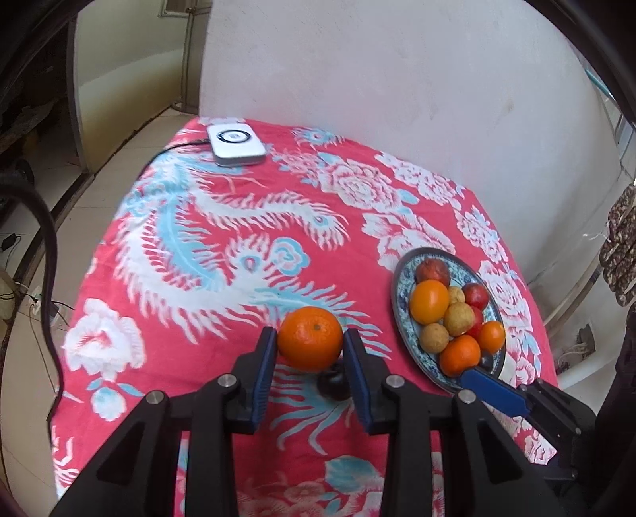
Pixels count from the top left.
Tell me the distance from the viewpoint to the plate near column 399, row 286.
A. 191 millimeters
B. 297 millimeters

A

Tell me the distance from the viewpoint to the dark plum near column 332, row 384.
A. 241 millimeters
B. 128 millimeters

B

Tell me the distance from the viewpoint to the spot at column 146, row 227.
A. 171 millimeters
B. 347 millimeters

A

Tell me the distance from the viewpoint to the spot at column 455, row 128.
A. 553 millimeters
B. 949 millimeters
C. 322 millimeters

C

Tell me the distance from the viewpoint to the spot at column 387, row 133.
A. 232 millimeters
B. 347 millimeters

B

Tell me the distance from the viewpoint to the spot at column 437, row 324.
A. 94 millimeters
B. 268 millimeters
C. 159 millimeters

C

